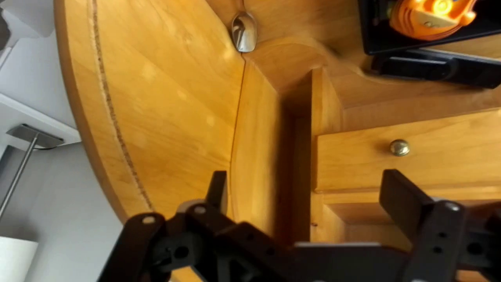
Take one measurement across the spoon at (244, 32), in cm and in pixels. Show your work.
Physical size ~ 3.9 cm
Endpoints: (231, 32), (256, 32)
Size in pixels = 256 - 231 = 25 px
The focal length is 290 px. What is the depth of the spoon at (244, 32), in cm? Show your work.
Depth = focal length * physical size / size in pixels = 290 * 3.9 / 25 = 45.2 cm
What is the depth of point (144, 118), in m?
0.291
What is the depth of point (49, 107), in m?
1.206
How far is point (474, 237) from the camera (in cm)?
11.1
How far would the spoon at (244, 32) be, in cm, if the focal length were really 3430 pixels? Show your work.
Depth = focal length * physical size / size in pixels = 3430 * 3.9 / 25 = 535.1 cm
